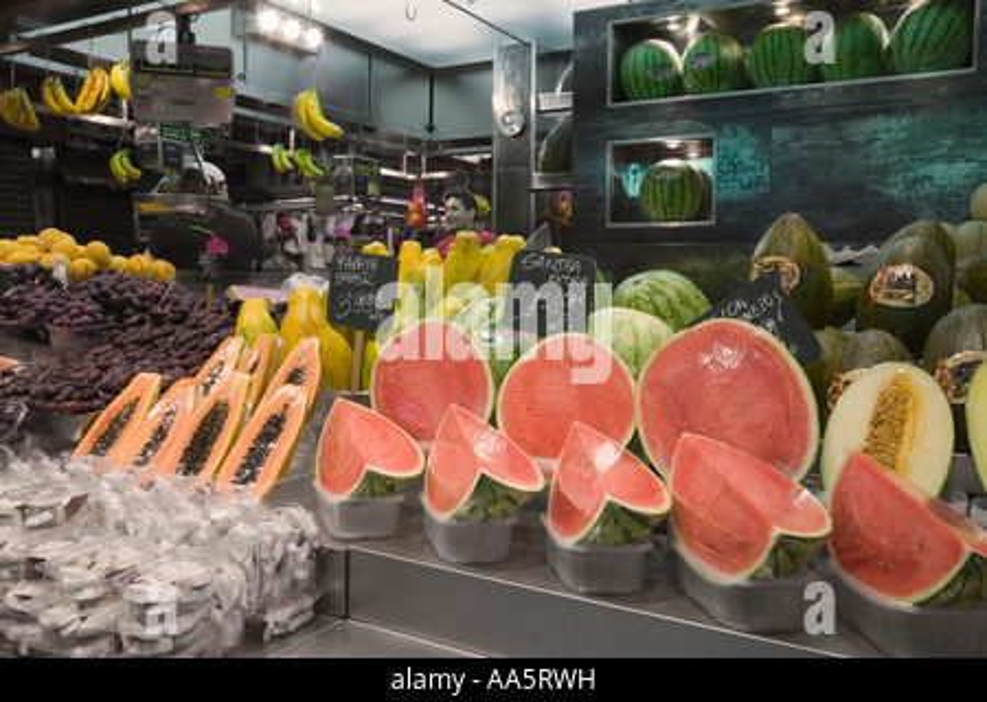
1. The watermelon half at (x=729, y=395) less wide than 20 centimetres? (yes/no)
no
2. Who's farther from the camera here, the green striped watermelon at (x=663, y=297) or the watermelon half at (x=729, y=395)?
the green striped watermelon
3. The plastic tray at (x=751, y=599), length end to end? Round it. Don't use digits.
sixteen centimetres
